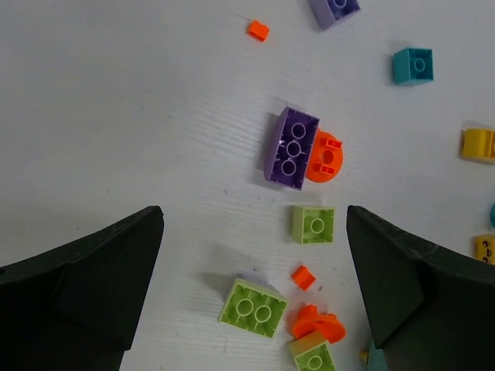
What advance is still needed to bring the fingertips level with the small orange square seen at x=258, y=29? 185mm.
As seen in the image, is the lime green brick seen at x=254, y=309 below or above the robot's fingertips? Below.
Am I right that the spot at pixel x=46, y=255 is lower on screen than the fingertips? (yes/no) Yes.
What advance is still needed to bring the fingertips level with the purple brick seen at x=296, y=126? 124mm.
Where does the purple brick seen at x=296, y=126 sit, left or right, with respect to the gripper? Right.
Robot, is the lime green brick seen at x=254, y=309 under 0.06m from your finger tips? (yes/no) No.
